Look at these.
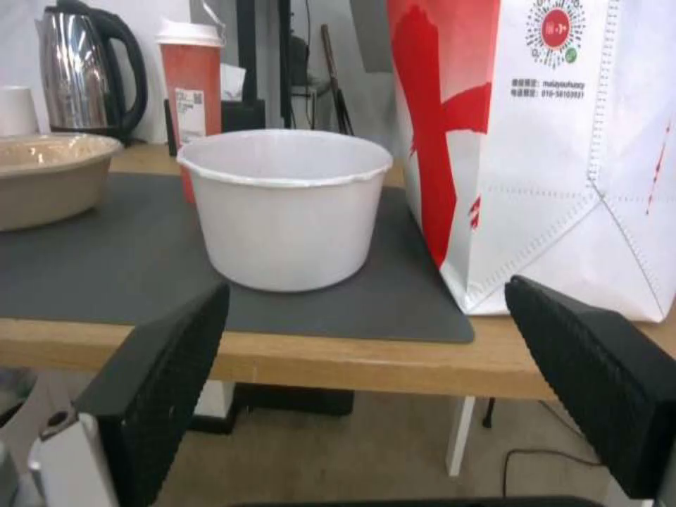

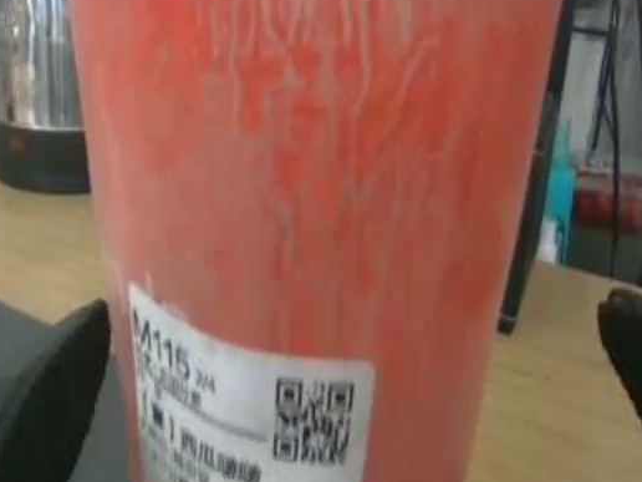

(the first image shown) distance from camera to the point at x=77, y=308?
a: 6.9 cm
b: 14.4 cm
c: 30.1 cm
c: 30.1 cm
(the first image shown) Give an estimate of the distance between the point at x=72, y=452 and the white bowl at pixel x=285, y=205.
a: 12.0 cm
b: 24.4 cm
b: 24.4 cm
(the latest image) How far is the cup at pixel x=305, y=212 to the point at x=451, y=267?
2.3 cm
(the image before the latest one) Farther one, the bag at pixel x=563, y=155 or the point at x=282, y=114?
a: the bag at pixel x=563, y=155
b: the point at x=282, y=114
b: the point at x=282, y=114
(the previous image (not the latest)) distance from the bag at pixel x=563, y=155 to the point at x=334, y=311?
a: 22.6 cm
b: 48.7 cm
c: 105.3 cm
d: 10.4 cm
a: 22.6 cm
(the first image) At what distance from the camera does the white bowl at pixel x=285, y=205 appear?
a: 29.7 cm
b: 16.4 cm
a: 29.7 cm
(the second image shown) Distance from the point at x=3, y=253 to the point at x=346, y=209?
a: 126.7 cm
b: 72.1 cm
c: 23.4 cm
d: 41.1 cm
d: 41.1 cm
